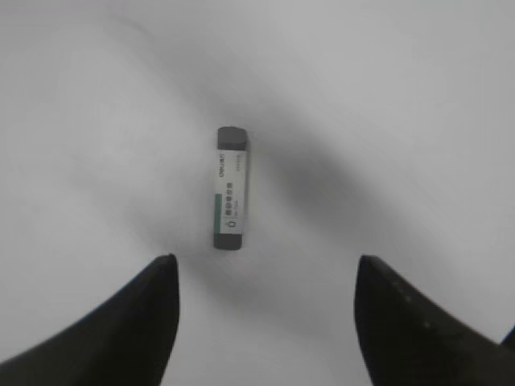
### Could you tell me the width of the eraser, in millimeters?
16 mm.

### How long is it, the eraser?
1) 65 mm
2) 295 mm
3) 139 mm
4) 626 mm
1

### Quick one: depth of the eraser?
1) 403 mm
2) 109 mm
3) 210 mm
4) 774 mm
3

